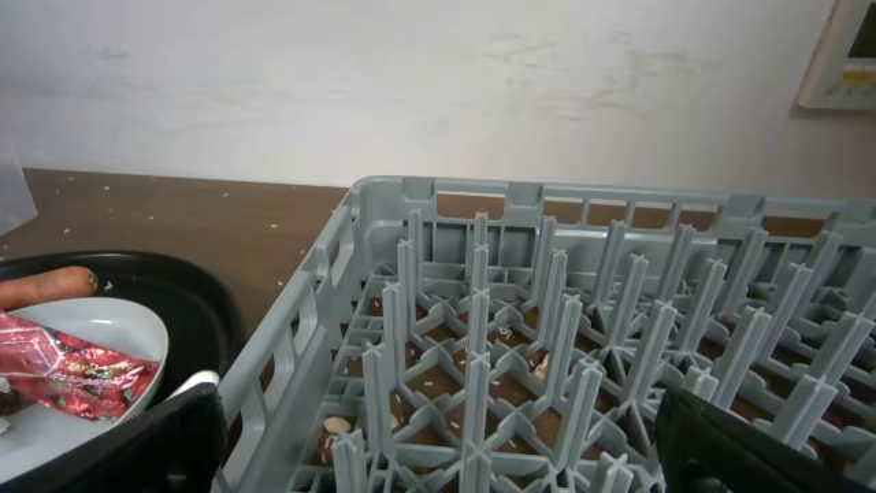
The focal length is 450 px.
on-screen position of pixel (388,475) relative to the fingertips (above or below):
below
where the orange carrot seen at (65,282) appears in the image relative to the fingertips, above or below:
above
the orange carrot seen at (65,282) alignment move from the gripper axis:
31.8 centimeters to the left, 11.3 centimeters down
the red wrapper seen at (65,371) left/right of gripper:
left
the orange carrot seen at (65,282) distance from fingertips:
42.3 centimeters
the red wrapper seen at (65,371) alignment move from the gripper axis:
24.9 centimeters to the left, 12.8 centimeters down
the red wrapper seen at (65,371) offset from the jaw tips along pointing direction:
16.0 centimeters
